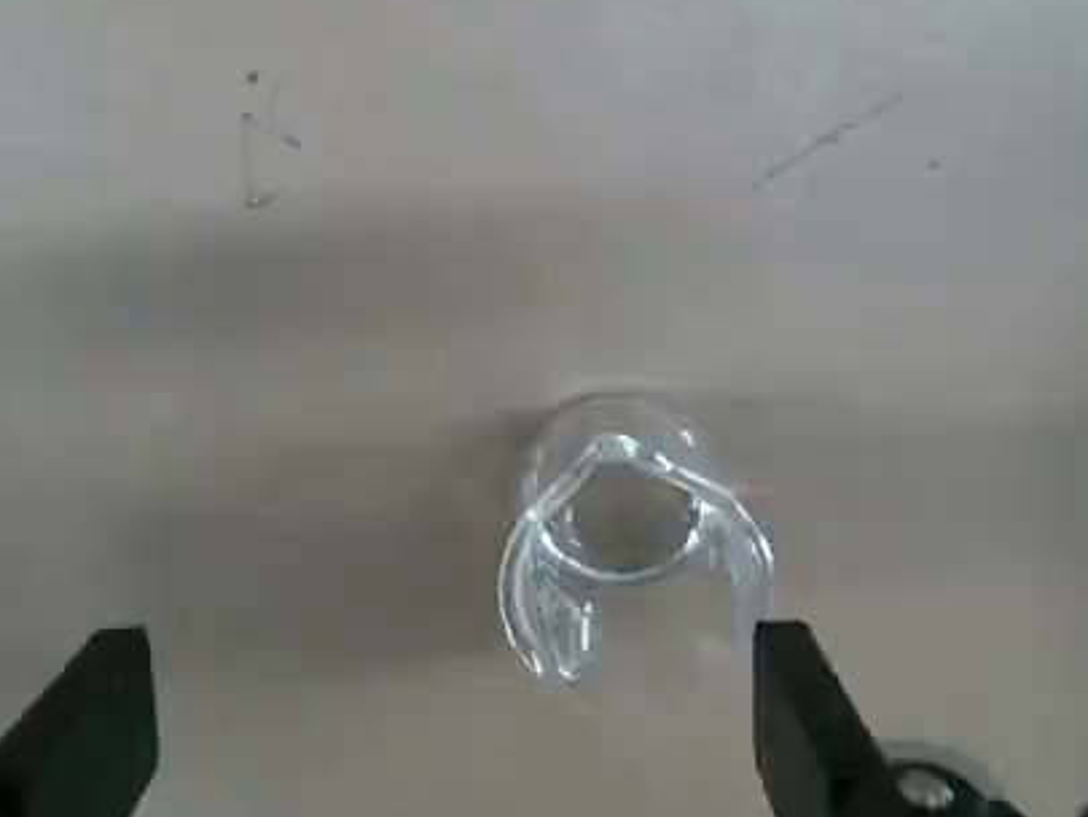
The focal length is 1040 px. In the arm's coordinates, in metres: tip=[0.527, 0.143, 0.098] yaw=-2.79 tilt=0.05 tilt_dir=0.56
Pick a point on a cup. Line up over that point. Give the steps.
Cup: at (616, 530)
Spot straight below the gripper: (502, 446)
Error right in the image ≈ 0.027 m
Error up in the image ≈ -0.020 m
Image right, in the arm's axes = (cos(yaw), sin(yaw)) = (cos(-2.79), sin(-2.79)) = (-0.939, -0.344)
Image up, in the arm's axes = (-sin(yaw), cos(yaw)) = (0.344, -0.939)
Move = error right × image right + error up × image up = 0.027 × (-0.939, -0.344) + (-0.020) × (0.344, -0.939) = (-0.032, 0.009) m
Target = tip + move = (0.527, 0.143) + (-0.032, 0.009) = (0.495, 0.152) m
Length of the move = √((-0.032)² + 0.009²) = 0.033 m
Lined up before moving (within 0.02 m)? 0.033 ≥ 0.02, so no
